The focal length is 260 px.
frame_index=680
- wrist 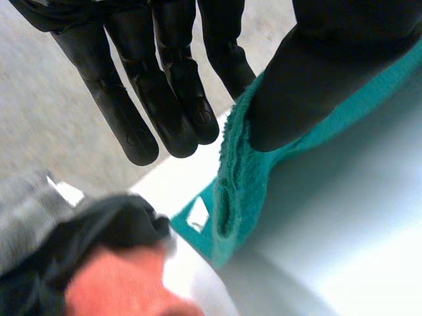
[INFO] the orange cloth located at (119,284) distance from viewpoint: 22.5 cm
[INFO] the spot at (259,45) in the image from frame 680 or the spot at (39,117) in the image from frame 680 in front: the spot at (39,117) in the image from frame 680
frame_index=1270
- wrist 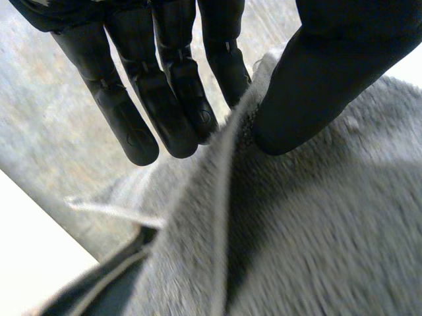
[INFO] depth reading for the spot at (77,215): 50.5 cm
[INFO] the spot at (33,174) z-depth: 48.0 cm
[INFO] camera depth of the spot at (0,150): 46.5 cm
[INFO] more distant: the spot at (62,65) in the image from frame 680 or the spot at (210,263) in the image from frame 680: the spot at (62,65) in the image from frame 680
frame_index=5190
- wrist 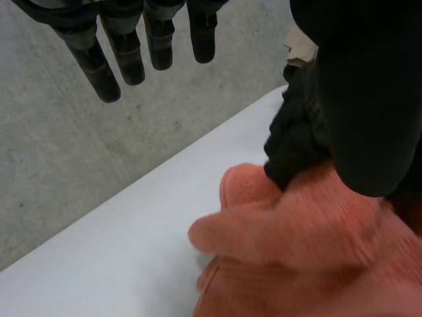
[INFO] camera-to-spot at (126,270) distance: 35.8 cm
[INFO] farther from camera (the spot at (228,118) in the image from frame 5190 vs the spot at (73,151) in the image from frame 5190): the spot at (228,118) in the image from frame 5190
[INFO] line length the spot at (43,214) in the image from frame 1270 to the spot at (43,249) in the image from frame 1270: 6.7 cm
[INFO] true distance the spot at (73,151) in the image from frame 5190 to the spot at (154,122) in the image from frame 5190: 21.5 cm
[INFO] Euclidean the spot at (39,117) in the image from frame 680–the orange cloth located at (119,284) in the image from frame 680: 53.1 cm
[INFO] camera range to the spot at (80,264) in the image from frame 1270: 46.6 cm
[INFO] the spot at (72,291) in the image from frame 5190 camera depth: 37.0 cm
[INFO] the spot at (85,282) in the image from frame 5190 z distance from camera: 37.6 cm
